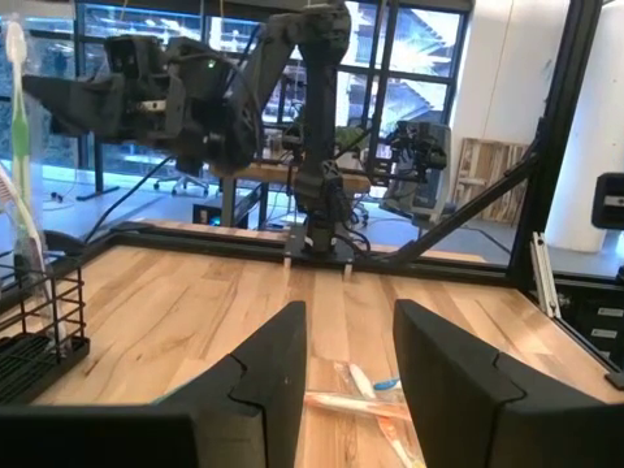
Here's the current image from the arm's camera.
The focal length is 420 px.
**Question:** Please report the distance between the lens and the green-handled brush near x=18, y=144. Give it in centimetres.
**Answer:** 35.6

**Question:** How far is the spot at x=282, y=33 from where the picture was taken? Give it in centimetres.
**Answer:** 57.3

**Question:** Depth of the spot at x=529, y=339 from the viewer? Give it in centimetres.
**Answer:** 56.1

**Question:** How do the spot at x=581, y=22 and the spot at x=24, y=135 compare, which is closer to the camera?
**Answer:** spot at x=24, y=135

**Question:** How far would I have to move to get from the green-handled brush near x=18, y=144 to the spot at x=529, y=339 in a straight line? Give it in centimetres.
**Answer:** 61.9

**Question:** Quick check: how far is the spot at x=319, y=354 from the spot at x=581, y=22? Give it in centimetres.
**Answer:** 63.9

